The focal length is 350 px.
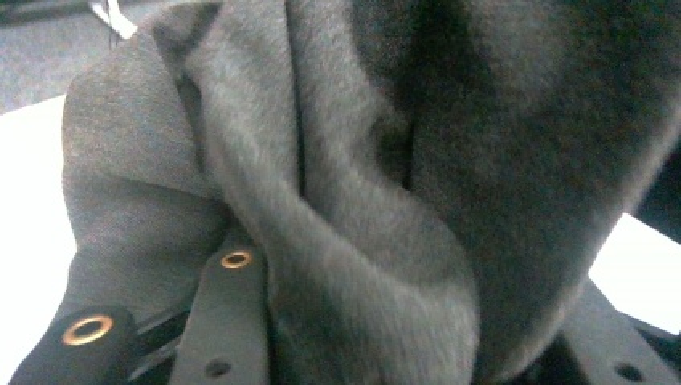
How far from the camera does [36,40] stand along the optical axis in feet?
4.319

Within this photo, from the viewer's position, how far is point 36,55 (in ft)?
4.160

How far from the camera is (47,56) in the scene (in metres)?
1.277

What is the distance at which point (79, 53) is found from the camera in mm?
1328

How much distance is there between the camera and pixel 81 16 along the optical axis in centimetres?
147.2

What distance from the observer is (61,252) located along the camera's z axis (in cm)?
19.5

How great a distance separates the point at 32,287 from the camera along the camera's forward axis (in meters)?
0.181

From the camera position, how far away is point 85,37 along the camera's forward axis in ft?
4.577

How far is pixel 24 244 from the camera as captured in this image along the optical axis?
7.64 inches
